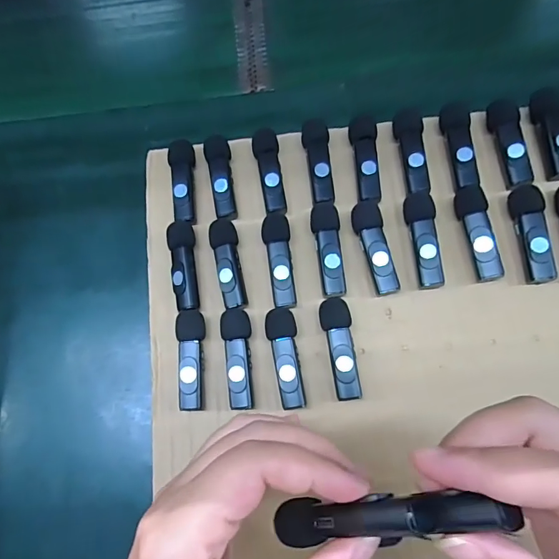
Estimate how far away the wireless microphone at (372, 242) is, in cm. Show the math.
Edge pixels: (361, 202), (386, 294)
True size parallel to the image plane ~ 6.5 cm
Size in the image = sqrt((386 - 361)**2 + (294 - 202)**2) = 95 px
Focal length ~ 430 px
Distance from the camera = focal length * true size / size in the image = 430 * 6.5 / 95 = 29.4 cm
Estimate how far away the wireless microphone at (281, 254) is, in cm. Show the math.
Edge pixels: (273, 213), (282, 307)
True size parallel to the image plane ~ 6.4 cm
Size in the image = sqrt((282 - 273)**2 + (307 - 213)**2) = 94 px
Distance from the camera = focal length * true size / size in the image = 430 * 6.4 / 94 = 29.3 cm
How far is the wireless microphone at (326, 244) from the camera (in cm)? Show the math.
Edge pixels: (323, 203), (332, 296)
True size parallel to the image plane ~ 6.4 cm
Size in the image = sqrt((332 - 323)**2 + (296 - 203)**2) = 93 px
Distance from the camera = focal length * true size / size in the image = 430 * 6.4 / 93 = 29.6 cm
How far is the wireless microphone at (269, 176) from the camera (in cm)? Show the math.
Edge pixels: (262, 128), (274, 212)
True size parallel to the image plane ~ 6.1 cm
Size in the image = sqrt((274 - 262)**2 + (212 - 128)**2) = 85 px
Distance from the camera = focal length * true size / size in the image = 430 * 6.1 / 85 = 30.9 cm
